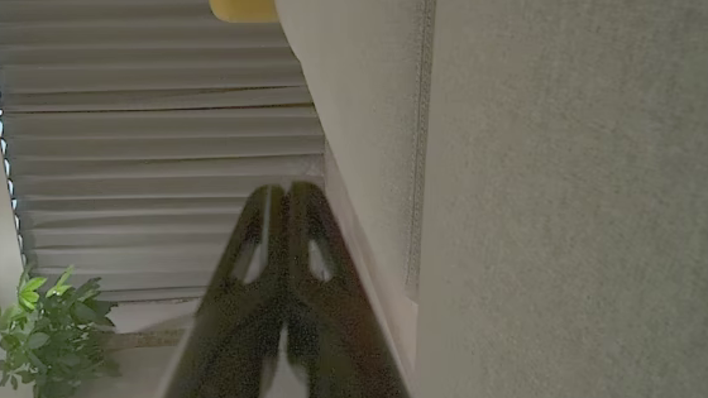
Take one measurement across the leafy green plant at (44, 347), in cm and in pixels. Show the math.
Physical size: about 72.6 cm
Opposite edges: (1, 384), (103, 299)
Size in pixels = sqrt((103 - 1)^2 + (384 - 299)^2) = 133 px
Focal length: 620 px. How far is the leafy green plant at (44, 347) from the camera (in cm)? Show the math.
Distance = focal length * physical size / size in pixels = 620 * 72.6 / 133 = 338.4 cm
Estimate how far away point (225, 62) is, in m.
3.798
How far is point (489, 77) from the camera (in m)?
0.276
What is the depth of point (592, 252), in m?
0.198
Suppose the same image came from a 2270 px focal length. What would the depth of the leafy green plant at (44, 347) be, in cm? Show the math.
Distance = focal length * physical size / size in pixels = 2270 * 72.6 / 133 = 1239.1 cm
